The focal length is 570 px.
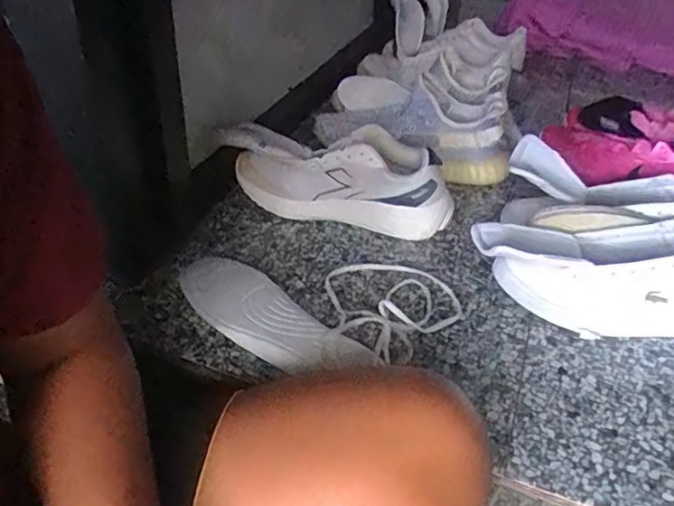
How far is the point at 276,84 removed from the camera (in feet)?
4.218

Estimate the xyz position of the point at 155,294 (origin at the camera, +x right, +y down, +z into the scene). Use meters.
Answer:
(-0.201, 0.046, 0.632)

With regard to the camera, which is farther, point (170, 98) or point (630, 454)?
point (170, 98)

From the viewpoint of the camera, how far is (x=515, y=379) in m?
0.568

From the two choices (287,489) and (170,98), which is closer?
(287,489)

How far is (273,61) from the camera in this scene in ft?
4.268

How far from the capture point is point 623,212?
0.653 m

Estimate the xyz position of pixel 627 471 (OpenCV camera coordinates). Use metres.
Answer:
(0.251, 0.188, 0.493)

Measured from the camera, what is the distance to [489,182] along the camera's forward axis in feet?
2.735

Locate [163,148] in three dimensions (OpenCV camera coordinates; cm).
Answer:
(-18.4, -11.0, 60.2)

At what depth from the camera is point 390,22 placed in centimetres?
110.6

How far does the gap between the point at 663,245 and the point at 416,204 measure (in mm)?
284

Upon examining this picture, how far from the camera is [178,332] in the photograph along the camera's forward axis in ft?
1.932

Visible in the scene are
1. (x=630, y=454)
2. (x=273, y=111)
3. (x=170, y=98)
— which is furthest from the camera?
(x=273, y=111)

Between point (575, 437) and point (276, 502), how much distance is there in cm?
28.2

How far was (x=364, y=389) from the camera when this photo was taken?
0.424 metres

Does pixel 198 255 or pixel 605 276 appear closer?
pixel 605 276

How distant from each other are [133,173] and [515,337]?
438mm

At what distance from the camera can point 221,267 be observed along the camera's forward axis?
0.662 meters

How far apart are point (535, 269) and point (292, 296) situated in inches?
10.78

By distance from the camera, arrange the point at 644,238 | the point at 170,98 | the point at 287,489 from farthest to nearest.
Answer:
the point at 644,238, the point at 170,98, the point at 287,489

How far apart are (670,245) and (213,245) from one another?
0.536m

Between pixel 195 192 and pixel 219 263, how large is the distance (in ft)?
0.327
